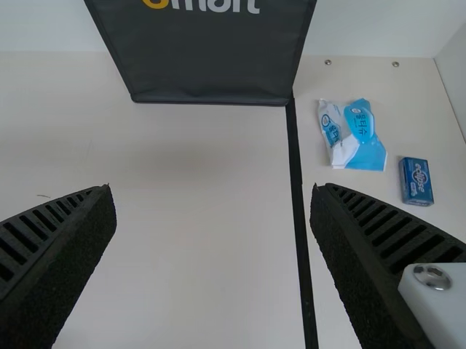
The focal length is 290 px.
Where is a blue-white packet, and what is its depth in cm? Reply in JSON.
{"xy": [354, 148], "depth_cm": 45.1}
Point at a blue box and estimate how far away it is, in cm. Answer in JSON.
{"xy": [416, 185], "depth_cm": 45.2}
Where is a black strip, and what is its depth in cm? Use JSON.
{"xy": [304, 263], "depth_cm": 41.7}
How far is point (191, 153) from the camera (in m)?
0.49
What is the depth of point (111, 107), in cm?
53.5
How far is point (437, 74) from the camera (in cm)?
57.9
